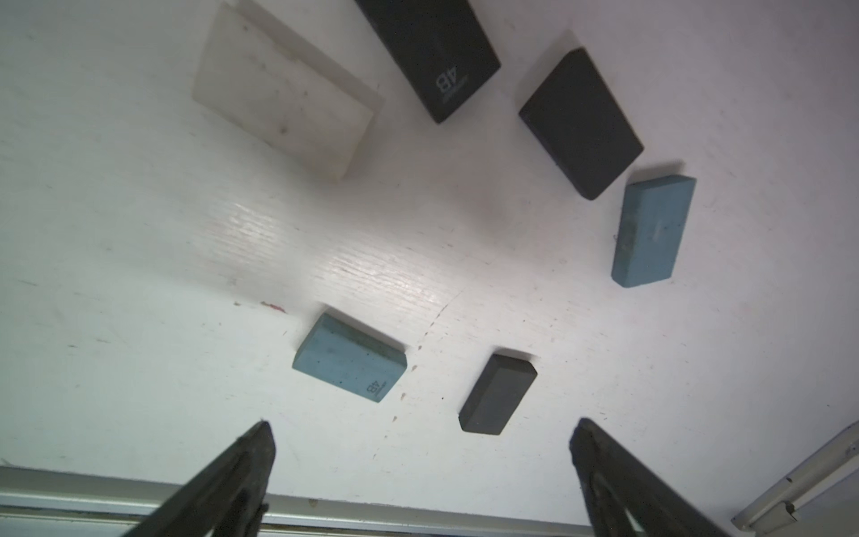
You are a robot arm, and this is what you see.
Determine the displacement, expressed in the gripper frame, that brings the fingertips to the blue eraser at (x=657, y=200). Measure in mm. Answer in JSON. Count right and down and forward as positive.
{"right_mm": 95, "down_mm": -54, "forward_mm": 59}
you're the gripper. is the black eraser at (x=574, y=116) less than 80 mm from your fingertips? Answer in JSON.
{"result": false}
